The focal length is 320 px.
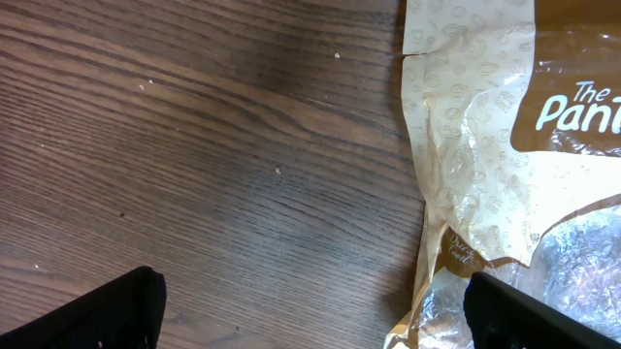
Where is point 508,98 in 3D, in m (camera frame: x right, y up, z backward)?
(0.071, 0.028, -0.113)

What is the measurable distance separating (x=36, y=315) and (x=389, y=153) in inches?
11.13

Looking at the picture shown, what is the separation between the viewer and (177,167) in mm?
172

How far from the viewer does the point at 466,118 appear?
117 millimetres

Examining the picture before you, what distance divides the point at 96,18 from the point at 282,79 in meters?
0.09

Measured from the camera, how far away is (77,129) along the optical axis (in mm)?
172

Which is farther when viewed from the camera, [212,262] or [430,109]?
[212,262]

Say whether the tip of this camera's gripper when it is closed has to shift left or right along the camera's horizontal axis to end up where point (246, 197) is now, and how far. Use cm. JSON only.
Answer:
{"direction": "left", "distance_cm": 3.4}

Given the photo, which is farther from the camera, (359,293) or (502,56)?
(359,293)

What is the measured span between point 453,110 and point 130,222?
0.19 m

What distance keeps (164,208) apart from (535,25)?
0.19 meters

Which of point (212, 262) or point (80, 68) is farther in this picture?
point (212, 262)

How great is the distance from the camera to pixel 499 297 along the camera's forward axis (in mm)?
80

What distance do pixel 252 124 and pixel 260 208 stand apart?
0.05 metres

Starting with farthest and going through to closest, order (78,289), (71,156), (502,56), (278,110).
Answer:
(78,289), (71,156), (278,110), (502,56)

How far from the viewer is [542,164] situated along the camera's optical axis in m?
0.12

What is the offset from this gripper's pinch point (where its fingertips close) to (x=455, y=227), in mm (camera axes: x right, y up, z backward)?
(60, 12, -34)

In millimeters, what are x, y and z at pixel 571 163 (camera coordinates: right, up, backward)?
(99, 5, -119)

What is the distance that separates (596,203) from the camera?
0.12 metres

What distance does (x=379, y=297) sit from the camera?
7.26 inches

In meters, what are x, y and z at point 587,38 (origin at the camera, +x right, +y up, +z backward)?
(0.093, 0.046, -0.106)

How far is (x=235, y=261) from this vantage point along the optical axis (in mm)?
190

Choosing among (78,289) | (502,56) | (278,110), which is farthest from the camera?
(78,289)

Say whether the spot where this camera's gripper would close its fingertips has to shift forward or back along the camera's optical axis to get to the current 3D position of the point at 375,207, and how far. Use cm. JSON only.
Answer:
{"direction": "forward", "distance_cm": 6.8}

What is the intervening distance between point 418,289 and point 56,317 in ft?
0.51

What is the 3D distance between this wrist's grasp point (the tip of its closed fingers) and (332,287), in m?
0.10

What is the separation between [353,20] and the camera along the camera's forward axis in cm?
13.3
